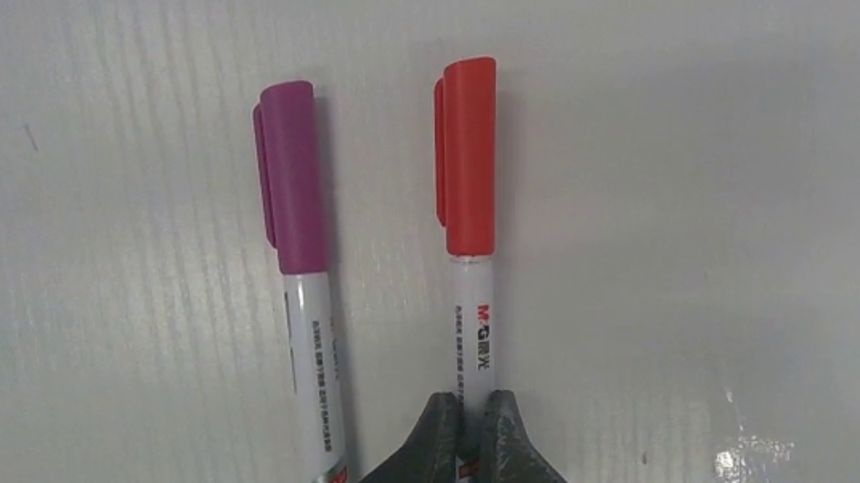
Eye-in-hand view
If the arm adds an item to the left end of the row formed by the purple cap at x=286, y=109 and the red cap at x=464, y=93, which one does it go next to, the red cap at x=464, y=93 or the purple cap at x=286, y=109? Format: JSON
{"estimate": "the purple cap"}

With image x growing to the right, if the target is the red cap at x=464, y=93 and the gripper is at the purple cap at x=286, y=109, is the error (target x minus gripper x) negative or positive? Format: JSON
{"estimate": "positive"}

